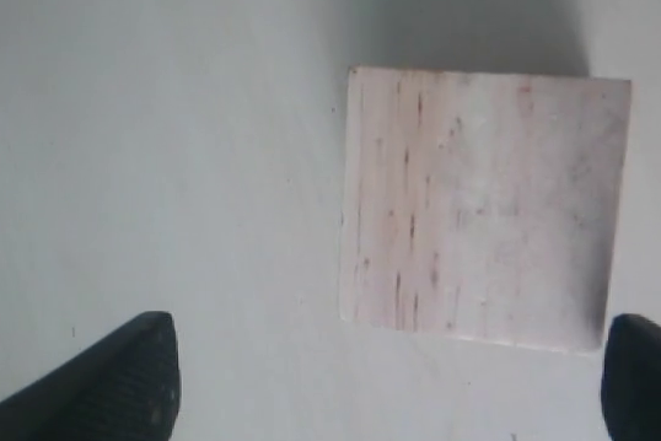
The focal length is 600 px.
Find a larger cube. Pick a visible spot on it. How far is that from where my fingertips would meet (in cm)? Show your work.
Where the fingertips would meet: at (387, 350), depth: about 12.0 cm
Larger cube: at (484, 206), depth: about 13.2 cm
Ahead = object depth - fingertip depth = 13.2 - 12.0 = 1.2 cm
Right of the fingertips: about 2.1 cm
Down from the fingertips: about -2.8 cm
Distance = sqrt(ahead^2 + right^2 + down^2) = sqrt(1.2^2 + 2.1^2 + (-2.8)^2) = 3.7 cm
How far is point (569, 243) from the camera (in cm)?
12.9
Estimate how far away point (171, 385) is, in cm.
11.6
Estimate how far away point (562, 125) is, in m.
0.13
